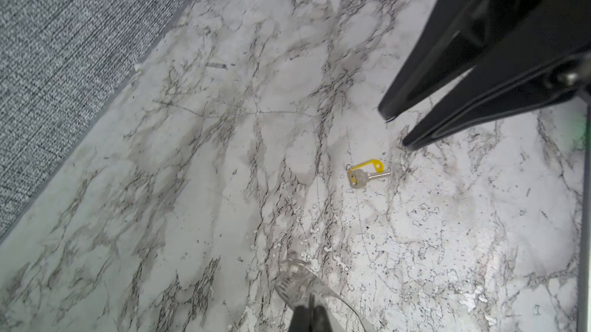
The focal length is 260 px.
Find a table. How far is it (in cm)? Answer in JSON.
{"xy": [166, 175], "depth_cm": 38.9}
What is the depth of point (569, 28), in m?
0.082
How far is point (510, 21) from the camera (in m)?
0.124
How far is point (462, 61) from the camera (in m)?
0.136
